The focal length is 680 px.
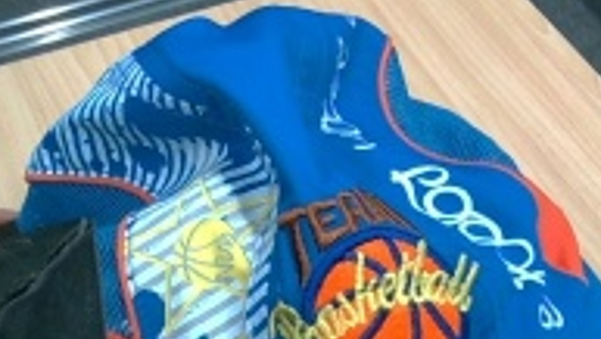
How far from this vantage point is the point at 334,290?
0.407ft

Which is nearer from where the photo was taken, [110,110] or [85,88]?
[110,110]

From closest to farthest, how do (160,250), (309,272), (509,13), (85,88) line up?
(309,272) → (160,250) → (85,88) → (509,13)

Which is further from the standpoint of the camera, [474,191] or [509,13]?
[509,13]

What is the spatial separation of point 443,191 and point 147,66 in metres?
0.076

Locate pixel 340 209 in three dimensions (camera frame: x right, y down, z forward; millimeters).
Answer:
(8, 8, 127)

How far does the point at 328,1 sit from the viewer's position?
566 mm

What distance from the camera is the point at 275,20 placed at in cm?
17.1

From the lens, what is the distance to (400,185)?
15.7 centimetres

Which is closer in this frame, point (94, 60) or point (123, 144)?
point (123, 144)

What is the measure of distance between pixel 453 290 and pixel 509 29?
480mm

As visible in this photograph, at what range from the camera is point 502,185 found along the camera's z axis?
0.167 metres

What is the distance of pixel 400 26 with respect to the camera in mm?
556

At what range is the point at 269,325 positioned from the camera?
13.2 centimetres

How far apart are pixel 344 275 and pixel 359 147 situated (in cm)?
5.1

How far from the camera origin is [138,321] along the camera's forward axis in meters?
0.151

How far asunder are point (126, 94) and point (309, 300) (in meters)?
0.076

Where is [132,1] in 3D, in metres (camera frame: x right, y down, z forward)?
(-0.333, -0.335, 1.394)

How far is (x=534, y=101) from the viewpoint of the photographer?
1.719 ft

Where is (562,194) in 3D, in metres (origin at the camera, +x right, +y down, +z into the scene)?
(0.188, 0.018, 0.474)

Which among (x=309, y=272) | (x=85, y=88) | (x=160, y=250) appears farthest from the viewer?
(x=85, y=88)

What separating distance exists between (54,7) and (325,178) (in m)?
1.355

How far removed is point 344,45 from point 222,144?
0.059 m
